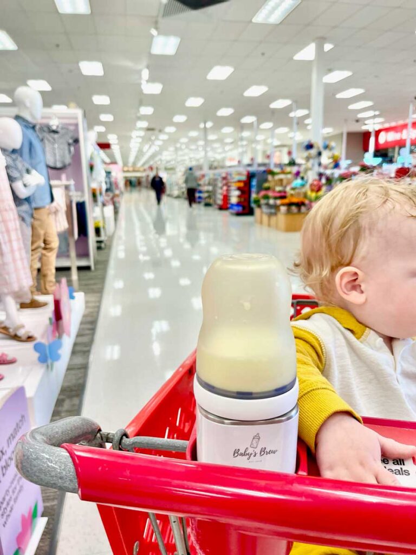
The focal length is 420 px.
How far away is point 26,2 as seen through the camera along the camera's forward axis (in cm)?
682

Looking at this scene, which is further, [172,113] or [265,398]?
[172,113]

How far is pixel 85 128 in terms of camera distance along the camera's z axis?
5812mm

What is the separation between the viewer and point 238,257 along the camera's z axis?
1.83 ft

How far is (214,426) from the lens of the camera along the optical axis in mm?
472

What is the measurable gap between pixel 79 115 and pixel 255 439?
5697 millimetres

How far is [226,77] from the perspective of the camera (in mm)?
11570

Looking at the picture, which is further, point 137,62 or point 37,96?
point 137,62

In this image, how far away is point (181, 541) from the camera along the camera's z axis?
0.49 metres

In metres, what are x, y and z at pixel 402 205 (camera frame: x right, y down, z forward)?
(0.38, -0.14, 0.81)

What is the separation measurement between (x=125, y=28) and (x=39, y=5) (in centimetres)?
162

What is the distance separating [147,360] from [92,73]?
10.3 metres

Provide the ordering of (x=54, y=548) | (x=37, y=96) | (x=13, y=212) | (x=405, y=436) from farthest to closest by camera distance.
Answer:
(x=37, y=96)
(x=13, y=212)
(x=54, y=548)
(x=405, y=436)

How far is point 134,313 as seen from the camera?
390cm

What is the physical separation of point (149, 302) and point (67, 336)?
1.43 meters

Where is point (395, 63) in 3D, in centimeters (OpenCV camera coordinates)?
(476, -545, 1056)

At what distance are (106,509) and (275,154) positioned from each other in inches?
883

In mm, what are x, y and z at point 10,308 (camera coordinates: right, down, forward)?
(-1173, 181, 2461)

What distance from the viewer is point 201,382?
19.6 inches

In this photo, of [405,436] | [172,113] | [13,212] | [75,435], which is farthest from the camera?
[172,113]

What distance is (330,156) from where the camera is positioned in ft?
27.9

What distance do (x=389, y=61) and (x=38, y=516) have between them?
39.6ft
